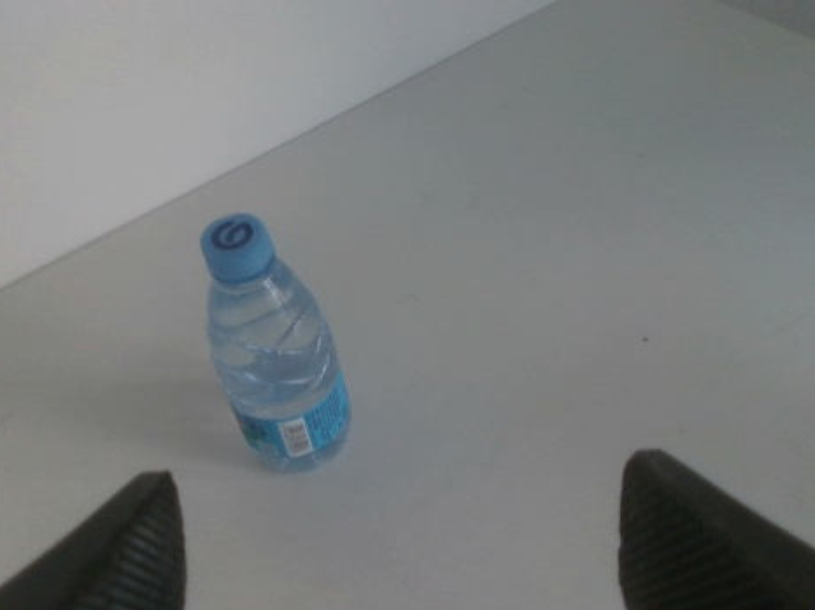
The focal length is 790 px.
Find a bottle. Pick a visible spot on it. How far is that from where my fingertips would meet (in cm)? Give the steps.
Where the fingertips would meet: pixel (415, 510), depth ≈ 11.9 cm
Bottle: pixel (274, 358), depth ≈ 38.0 cm
Forward = object depth − fingertip depth = 38.0 − 11.9 = 26.1 cm
Right of the fingertips ≈ -6.0 cm
Down from the fingertips ≈ -1.0 cm
Distance = √(forward² + right² + down²) = √(26.1² + (-6.0)² + (-1.0)²) = 26.8 cm
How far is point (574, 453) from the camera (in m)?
0.445
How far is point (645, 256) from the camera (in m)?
0.536
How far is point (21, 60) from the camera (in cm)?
50.3
